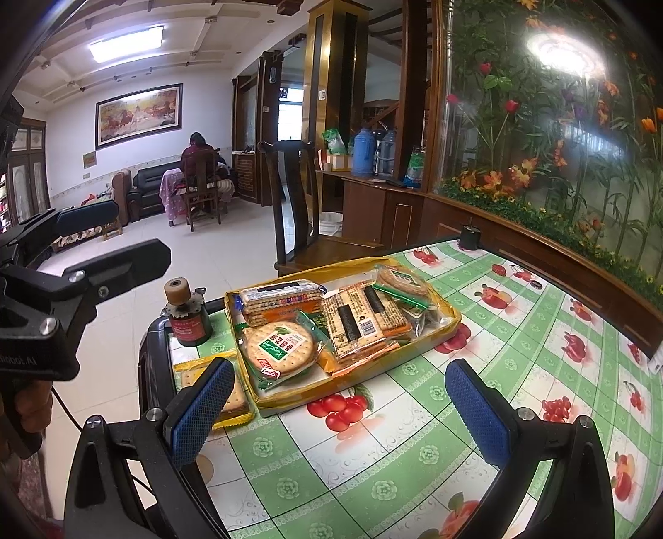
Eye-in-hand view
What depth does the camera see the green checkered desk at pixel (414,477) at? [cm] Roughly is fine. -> 17 cm
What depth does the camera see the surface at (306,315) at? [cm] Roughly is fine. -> 32 cm
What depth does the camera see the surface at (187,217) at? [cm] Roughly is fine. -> 281 cm
